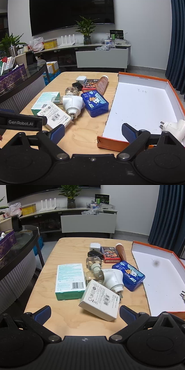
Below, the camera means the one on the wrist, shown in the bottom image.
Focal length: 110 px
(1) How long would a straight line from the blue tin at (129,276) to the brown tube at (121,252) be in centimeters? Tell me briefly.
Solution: 13.8 centimeters
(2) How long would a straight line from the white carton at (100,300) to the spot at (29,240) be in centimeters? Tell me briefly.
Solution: 38.7 centimeters
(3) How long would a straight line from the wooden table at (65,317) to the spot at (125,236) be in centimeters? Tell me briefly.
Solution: 169.9 centimeters
